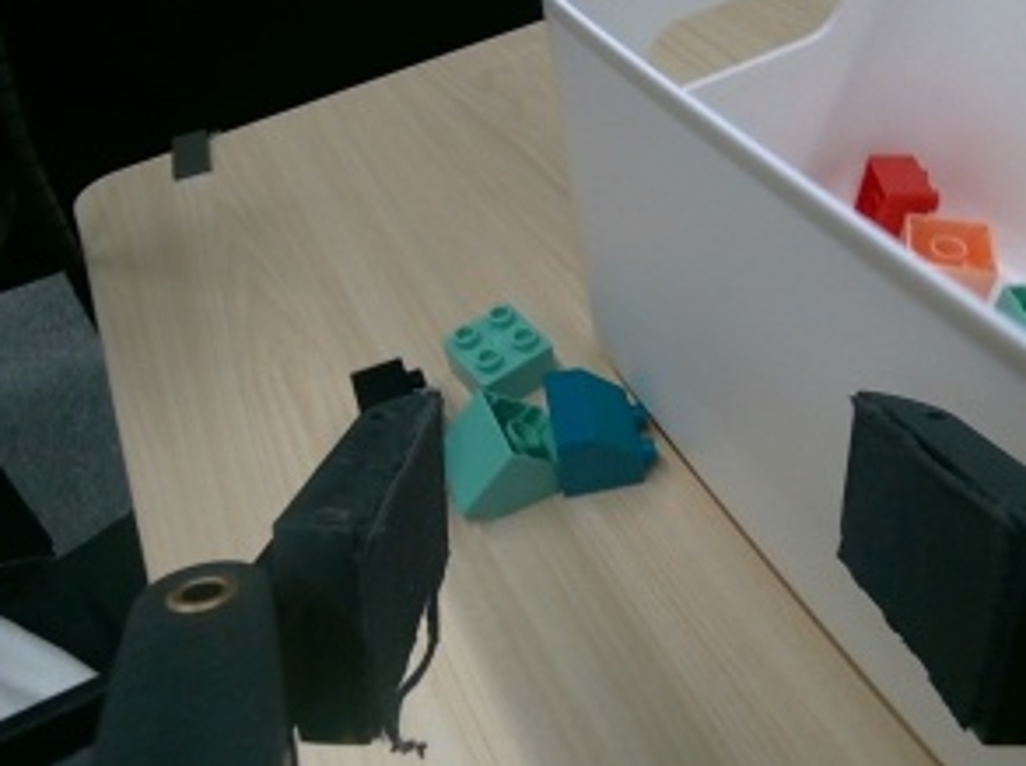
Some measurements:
(1) need width of the teal brick seen at <502, 355>
Options: 3.6 centimetres | 2.4 centimetres
Solution: 3.6 centimetres
